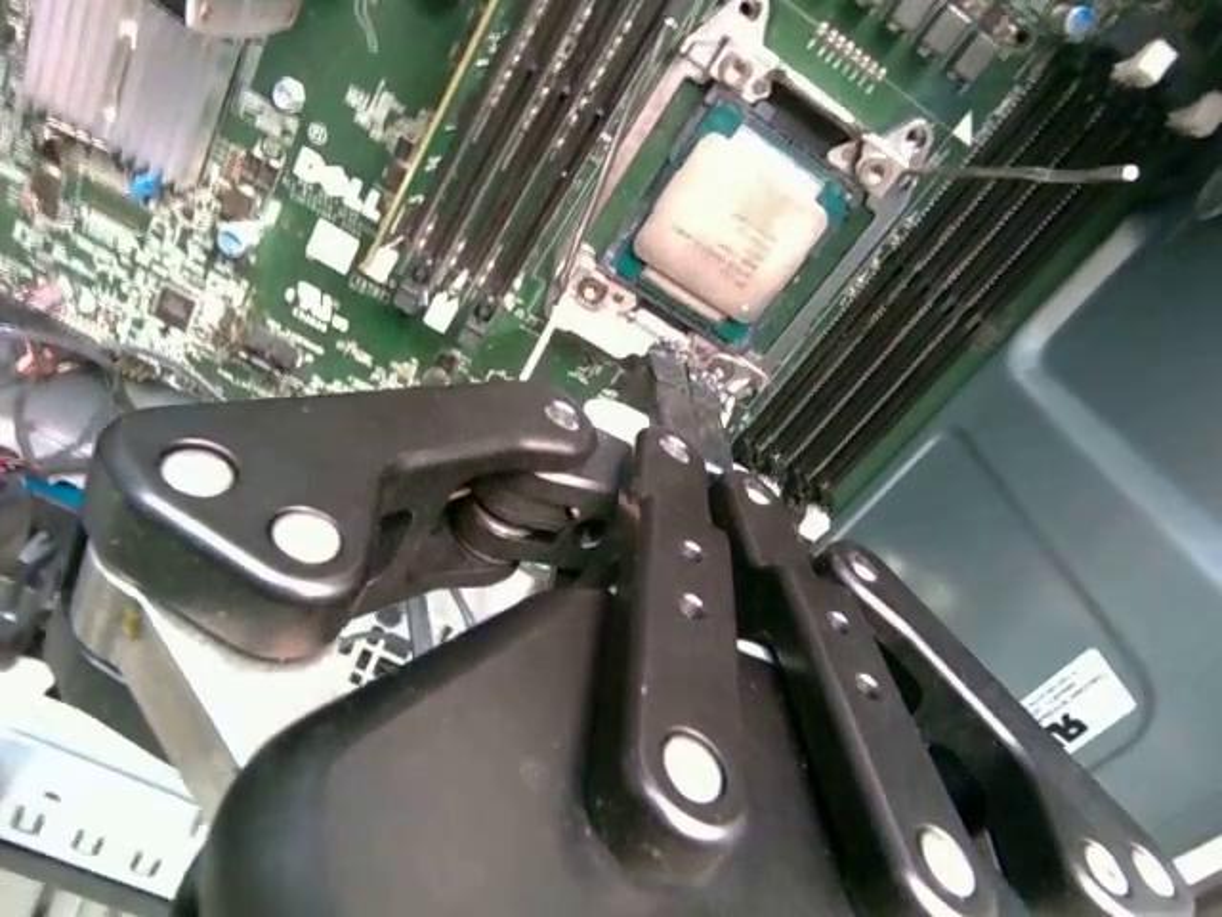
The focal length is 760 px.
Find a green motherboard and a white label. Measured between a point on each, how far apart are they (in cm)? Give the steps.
Green motherboard: at (287, 247), depth ~ 22.5 cm
White label: at (1077, 698), depth ~ 15.4 cm
Offset across the image ~ 22.3 cm
Depth offset = 22.5 - 15.4 = 7.1 cm
Distance = sqrt(offset across the image**2 + depth offset**2) = sqrt(22.3**2 + 7.1**2) = 23.4 cm
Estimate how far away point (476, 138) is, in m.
0.203
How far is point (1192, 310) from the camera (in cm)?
18.2
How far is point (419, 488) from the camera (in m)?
0.091
